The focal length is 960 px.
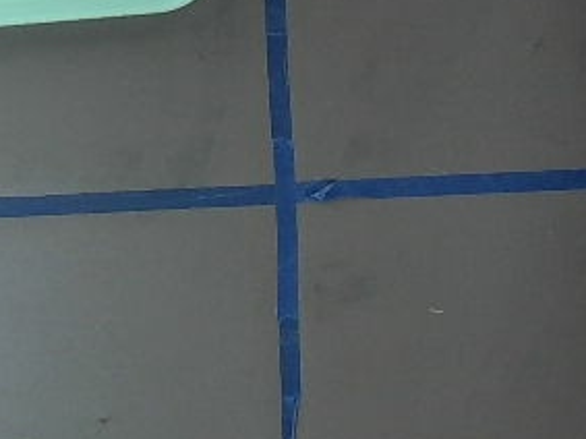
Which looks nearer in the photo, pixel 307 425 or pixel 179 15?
pixel 179 15

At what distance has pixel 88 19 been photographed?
0.434 meters

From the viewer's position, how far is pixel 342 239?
0.467 meters

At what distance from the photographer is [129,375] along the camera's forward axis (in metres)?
0.476

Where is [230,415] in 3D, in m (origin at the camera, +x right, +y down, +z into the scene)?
(-0.031, 0.096, 0.484)

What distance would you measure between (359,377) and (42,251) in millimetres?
166

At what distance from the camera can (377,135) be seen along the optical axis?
0.457m

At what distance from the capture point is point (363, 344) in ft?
1.576

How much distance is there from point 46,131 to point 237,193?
0.310 ft

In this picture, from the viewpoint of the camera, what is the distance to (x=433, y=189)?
464 mm

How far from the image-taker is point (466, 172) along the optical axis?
46.4cm

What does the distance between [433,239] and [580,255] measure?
7.2 cm

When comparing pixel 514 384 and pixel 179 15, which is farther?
pixel 514 384

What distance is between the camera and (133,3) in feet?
1.404

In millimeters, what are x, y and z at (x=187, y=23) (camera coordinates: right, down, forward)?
(-49, -90, 438)

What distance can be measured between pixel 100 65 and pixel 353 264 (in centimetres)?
15.3

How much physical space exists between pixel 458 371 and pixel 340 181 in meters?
0.113

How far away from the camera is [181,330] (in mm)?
473

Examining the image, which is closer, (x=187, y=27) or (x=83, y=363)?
(x=187, y=27)

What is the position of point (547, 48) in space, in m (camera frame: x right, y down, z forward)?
(0.120, -0.080, 0.452)

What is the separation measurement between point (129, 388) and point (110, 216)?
86 millimetres
